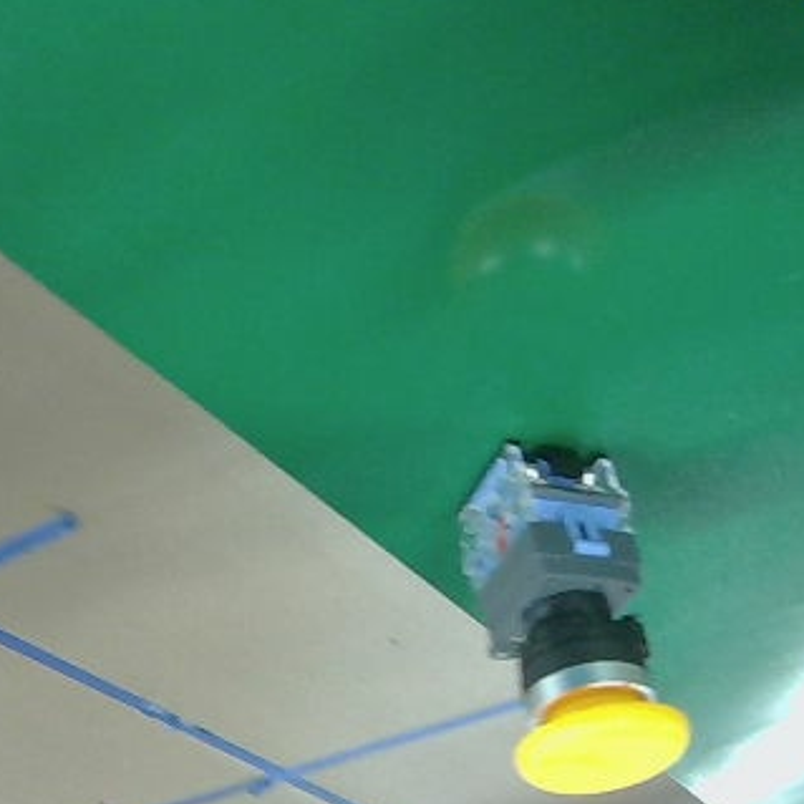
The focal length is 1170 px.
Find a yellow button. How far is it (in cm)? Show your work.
Position in the image: (606, 739)
Edge pixels: (522, 740), (689, 740)
Size in the image = 689 - 522 = 167 px
Real size ≈ 3.8 cm
Distance = focal length × real size / size in the image = 1170 × 3.8 / 167 = 26.6 cm
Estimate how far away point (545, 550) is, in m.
0.269
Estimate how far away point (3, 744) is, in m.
0.585
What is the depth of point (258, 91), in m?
0.198
